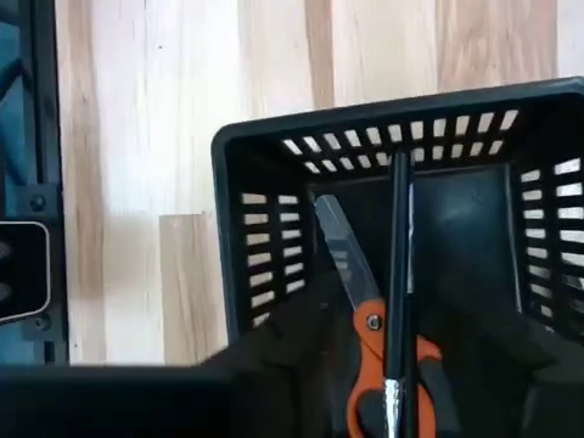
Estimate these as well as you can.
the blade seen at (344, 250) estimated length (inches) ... 1.8
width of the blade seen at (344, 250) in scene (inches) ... 0.5
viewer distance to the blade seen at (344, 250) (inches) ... 6.2
